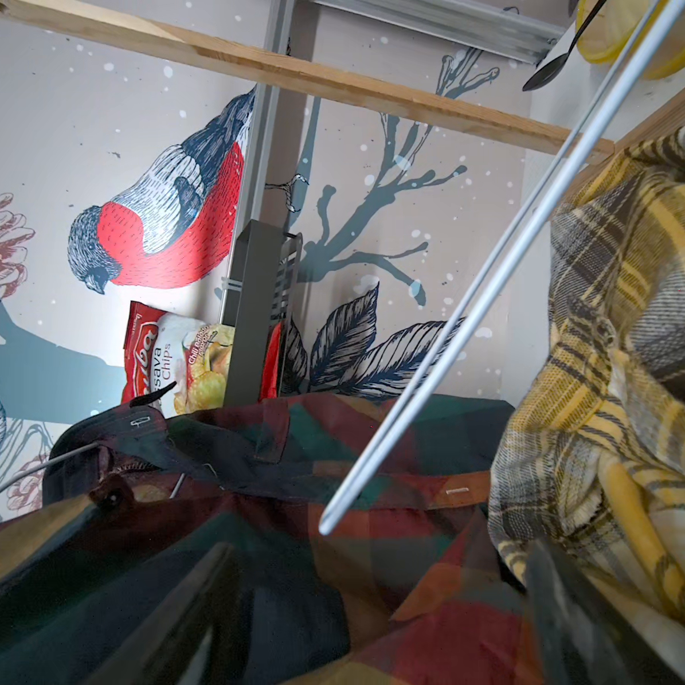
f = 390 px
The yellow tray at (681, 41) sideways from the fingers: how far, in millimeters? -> 259 to the right
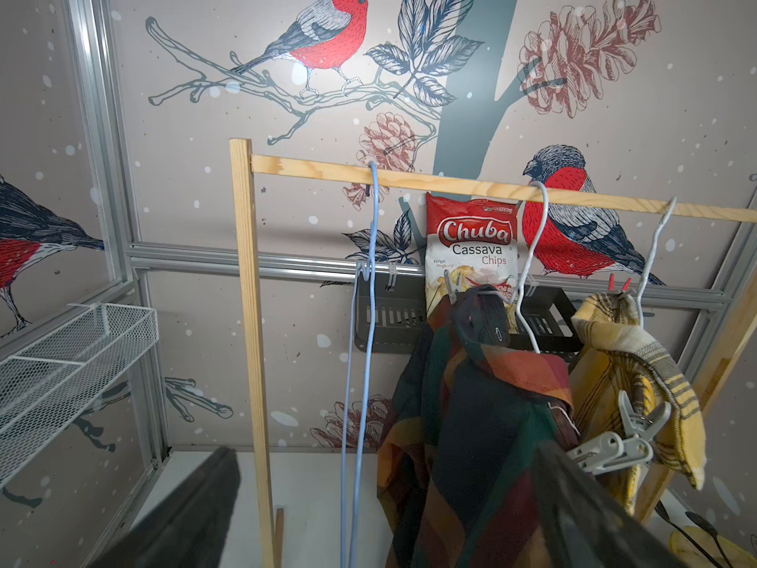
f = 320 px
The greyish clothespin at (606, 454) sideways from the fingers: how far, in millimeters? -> 138 to the right
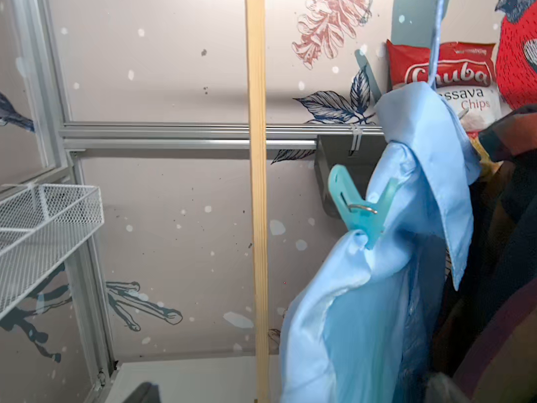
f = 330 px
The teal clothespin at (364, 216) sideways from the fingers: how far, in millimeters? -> 36 to the right
